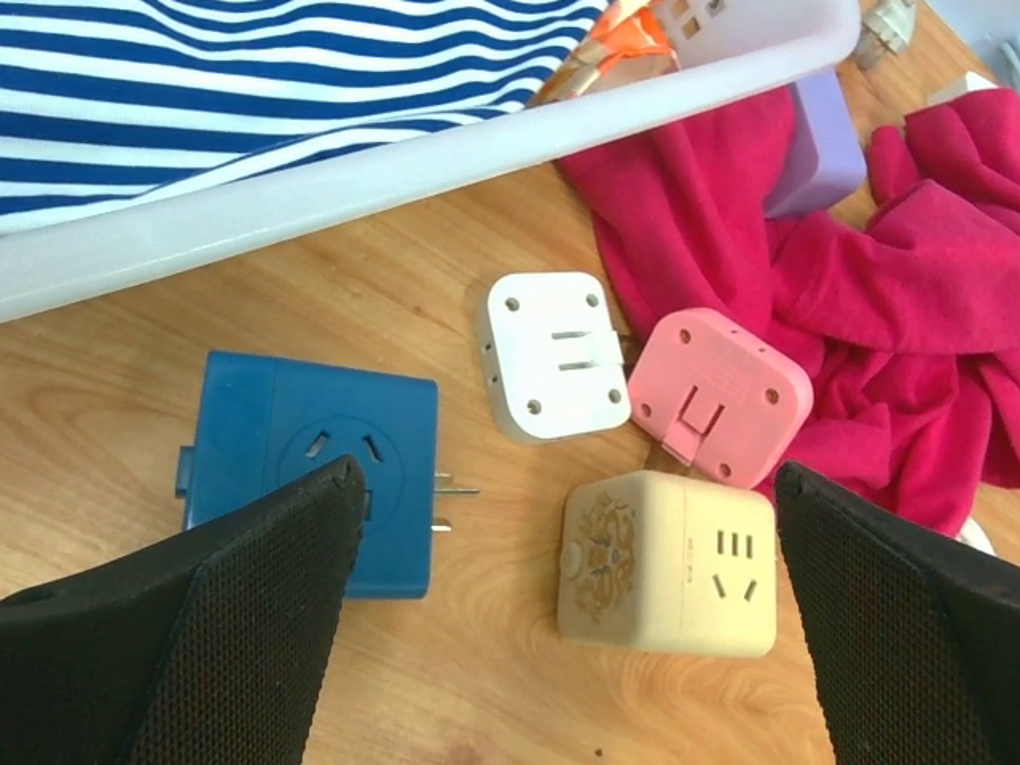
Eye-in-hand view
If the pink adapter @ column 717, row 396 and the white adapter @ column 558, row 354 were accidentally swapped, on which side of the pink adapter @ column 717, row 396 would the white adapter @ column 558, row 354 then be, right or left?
Right
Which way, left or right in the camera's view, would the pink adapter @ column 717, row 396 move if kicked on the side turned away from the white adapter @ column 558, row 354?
Left
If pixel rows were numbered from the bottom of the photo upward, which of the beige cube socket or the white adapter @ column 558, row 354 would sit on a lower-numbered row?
The beige cube socket
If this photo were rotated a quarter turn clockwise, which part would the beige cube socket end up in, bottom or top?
Bottom
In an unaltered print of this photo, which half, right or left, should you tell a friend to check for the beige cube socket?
Right
